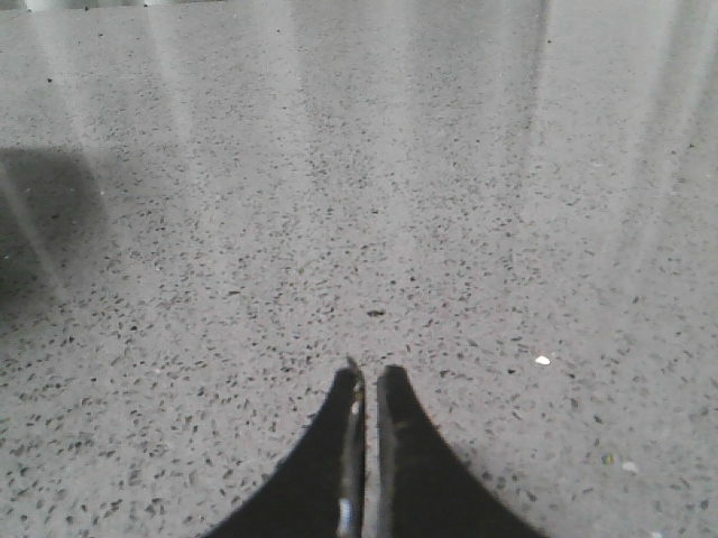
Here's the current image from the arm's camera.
<question>Tell me if the point at 399,388 is beyond 0.2 m from the camera. Yes or no?</question>
<answer>No.</answer>
<question>Is it the case that the point at 368,87 lies farther from the camera than the point at 84,351? Yes or no?</question>
<answer>Yes.</answer>
<question>camera to the point at 270,285 distance pls
Give it in metres.</question>
<answer>0.208 m.</answer>
<question>Roughly how far is the point at 368,87 from the point at 270,285 in the actual scene? Give it in metres.</question>
<answer>0.205 m.</answer>
<question>Determine whether the point at 381,501 or the point at 395,120 is closer to the camera.</question>
<answer>The point at 381,501.</answer>
<question>Estimate the true distance between the point at 399,388 and the point at 84,351. Give it in metres.</question>
<answer>0.132 m.</answer>
<question>Depth reading at the point at 79,358? Give it in metres.</question>
<answer>0.183 m.</answer>
